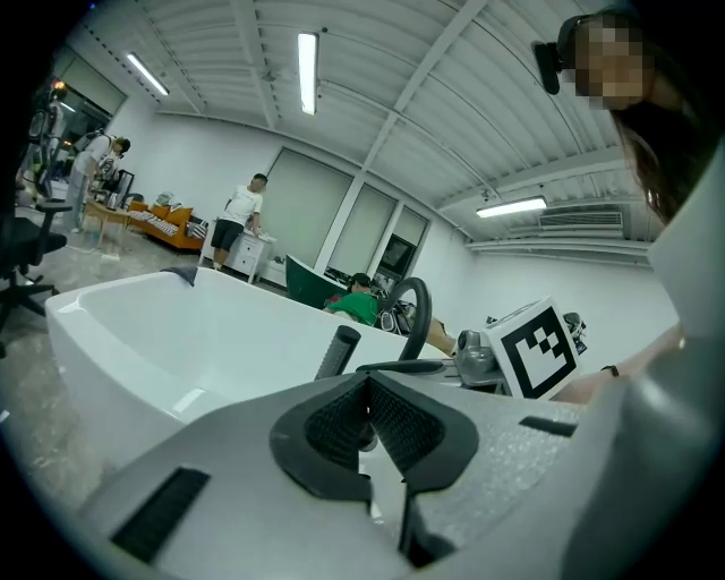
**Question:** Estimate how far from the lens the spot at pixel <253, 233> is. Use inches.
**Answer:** 88.9 inches from the camera.

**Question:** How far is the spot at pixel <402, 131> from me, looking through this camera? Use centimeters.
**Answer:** It's about 187.2 centimeters away.

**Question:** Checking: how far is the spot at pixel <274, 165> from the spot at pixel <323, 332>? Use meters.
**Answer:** 3.459 meters

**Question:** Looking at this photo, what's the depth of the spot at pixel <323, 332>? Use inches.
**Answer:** 34.4 inches, roughly.

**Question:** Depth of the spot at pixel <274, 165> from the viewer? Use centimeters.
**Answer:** Around 265.3 centimeters.

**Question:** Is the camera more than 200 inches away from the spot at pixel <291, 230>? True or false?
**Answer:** False

